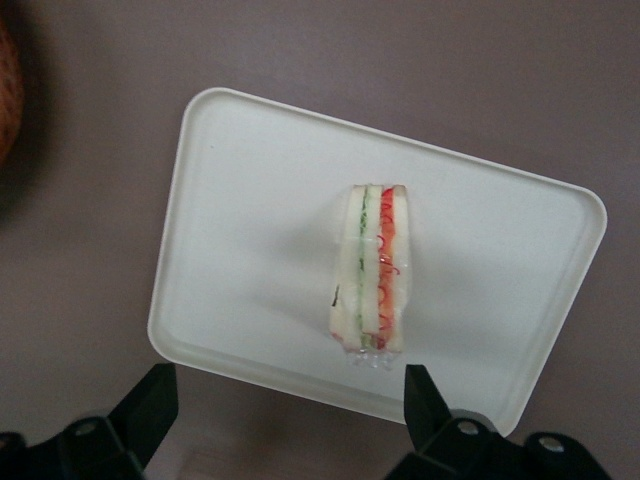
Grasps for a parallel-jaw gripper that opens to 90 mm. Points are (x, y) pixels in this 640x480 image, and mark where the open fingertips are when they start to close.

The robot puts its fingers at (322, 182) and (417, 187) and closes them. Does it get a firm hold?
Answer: No

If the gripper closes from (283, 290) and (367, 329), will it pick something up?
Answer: No

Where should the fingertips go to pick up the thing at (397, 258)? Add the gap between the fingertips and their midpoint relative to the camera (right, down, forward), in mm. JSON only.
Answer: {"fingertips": [[324, 264], [418, 274]], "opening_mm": 80, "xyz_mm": [41, 20, 329]}

